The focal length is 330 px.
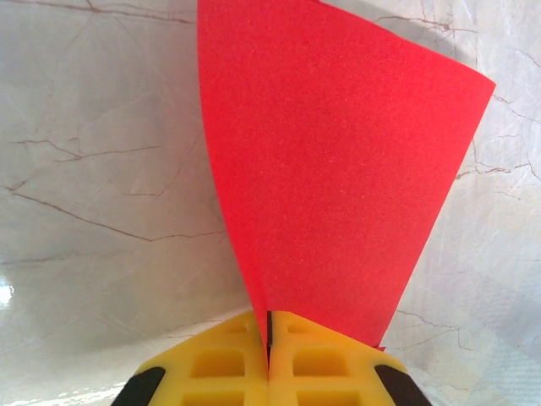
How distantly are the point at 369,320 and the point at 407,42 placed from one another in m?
0.101

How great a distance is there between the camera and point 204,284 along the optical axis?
95 mm

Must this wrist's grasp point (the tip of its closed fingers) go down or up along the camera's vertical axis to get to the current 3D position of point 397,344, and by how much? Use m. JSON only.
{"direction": "down", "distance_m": 0.029}

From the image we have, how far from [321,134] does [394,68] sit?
0.029 m

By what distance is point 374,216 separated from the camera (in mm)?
114

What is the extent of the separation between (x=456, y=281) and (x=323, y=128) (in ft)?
0.355

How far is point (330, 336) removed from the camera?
0.073 m

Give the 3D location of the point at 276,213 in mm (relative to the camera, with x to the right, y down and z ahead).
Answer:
(3, 3, 97)

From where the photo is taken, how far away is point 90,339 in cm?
8.6

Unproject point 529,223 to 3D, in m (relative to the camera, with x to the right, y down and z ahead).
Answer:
(0.130, 0.010, 0.162)

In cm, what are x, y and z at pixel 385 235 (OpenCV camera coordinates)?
(4.3, 1.1, 11.9)

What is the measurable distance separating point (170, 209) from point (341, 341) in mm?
51

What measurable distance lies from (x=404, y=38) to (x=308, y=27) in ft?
0.106

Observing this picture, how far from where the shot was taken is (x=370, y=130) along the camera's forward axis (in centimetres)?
10.0

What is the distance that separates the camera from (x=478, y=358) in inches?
7.54

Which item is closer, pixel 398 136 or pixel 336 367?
pixel 336 367

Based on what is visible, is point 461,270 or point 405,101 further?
point 461,270

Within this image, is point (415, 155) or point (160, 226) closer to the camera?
point (160, 226)

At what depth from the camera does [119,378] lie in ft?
0.309

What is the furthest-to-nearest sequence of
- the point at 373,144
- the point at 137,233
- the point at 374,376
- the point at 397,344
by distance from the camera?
the point at 397,344 → the point at 373,144 → the point at 137,233 → the point at 374,376

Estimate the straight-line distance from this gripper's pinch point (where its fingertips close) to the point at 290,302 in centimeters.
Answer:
2.0

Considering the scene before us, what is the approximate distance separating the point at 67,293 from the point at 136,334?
0.022 m

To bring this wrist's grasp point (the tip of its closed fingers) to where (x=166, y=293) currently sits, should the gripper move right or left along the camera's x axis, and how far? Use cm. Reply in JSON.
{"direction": "left", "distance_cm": 2.8}

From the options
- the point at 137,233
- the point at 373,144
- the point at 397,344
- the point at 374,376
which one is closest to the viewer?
the point at 374,376

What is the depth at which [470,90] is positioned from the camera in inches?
4.41

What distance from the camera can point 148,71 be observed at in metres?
0.071

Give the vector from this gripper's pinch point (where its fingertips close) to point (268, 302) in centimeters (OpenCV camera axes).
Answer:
(0.0, -0.3, 1.5)
